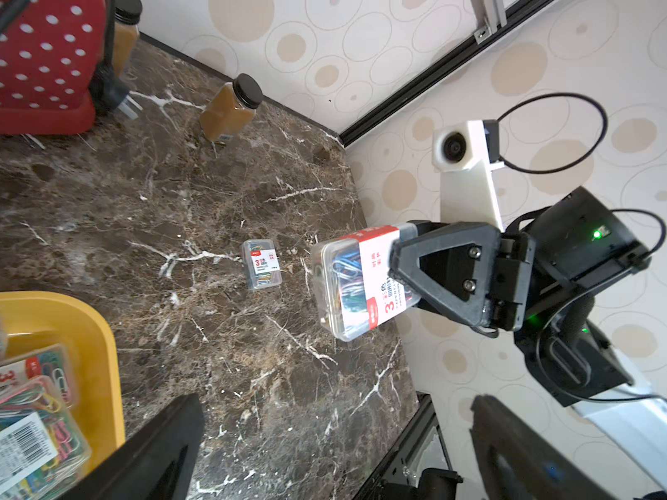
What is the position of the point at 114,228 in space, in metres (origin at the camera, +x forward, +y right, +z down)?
(0.310, -0.242, -0.023)

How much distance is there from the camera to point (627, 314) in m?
0.523

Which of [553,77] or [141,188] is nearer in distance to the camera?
[141,188]

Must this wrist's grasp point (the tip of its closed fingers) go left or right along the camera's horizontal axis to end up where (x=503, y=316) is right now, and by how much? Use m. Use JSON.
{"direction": "right", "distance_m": 0.118}

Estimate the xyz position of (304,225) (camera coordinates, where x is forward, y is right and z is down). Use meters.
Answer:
(0.564, -0.058, -0.046)

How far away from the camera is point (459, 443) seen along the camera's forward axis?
0.709 metres

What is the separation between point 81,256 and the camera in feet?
0.920

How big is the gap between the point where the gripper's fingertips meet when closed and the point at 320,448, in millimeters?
409

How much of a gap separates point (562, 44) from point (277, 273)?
714mm

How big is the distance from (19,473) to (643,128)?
897 millimetres

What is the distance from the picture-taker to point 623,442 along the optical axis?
0.274 meters

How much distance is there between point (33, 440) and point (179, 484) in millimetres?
198

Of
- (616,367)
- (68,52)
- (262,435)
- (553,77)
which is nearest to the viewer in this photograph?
(68,52)

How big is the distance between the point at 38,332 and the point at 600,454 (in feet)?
2.952

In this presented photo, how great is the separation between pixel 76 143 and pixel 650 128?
0.875 metres

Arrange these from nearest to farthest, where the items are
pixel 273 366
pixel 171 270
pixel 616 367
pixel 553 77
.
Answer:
pixel 616 367 < pixel 171 270 < pixel 273 366 < pixel 553 77

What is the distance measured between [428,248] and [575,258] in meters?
0.145

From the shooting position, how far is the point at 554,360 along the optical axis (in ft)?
0.813

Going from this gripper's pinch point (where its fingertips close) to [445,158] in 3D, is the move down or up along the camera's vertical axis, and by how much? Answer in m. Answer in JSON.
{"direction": "up", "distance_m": 0.118}

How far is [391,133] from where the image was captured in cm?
79.3

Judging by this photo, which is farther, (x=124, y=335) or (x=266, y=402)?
(x=266, y=402)

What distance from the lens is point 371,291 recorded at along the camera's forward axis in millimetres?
157

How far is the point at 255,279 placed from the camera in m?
0.407

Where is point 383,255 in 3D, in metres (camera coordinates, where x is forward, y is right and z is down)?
(0.160, 0.029, 0.003)

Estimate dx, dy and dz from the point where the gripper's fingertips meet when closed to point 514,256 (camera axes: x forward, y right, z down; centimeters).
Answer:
(10.0, 12.6, -4.6)

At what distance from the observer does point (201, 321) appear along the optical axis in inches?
13.87

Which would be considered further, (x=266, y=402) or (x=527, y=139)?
(x=527, y=139)
